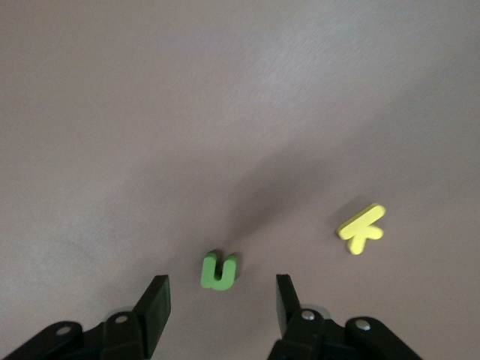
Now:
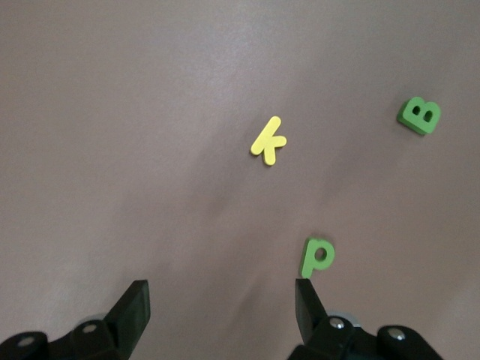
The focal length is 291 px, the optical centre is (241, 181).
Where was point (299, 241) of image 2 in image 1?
hidden
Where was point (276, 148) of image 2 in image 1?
[367, 239]
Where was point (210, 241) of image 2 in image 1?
[263, 303]
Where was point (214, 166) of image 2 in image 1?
[294, 233]
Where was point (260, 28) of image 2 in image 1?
[399, 102]
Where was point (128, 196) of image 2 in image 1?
[198, 234]
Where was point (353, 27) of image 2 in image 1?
out of view
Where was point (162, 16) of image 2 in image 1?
[295, 59]
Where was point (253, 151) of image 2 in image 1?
[340, 234]
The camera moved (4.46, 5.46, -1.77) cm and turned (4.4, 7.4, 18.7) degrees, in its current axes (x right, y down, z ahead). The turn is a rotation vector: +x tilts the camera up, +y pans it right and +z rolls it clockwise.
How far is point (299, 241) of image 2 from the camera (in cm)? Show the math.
Match in image 1: hidden, so can't triangulate
Depth by eye ~ 23.7 cm
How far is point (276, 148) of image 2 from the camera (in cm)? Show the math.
Match in image 1: (367, 239)
Lens distortion: small
Without the rotation = (367, 239) rotated by (-4.4, -7.4, -18.7) degrees = (341, 223)
Disparity in y = 223 - 148 = 75 px
Pixels from centre = 223 - 181 = 42 px
Depth = (focal length * move down - pixels from centre * move ahead) / disparity = (291 * 5.46 - 42 * (-1.77)) / 75 = (1588.86 - (-74.34)) / 75 = 1663.2 / 75 = 22.2 cm
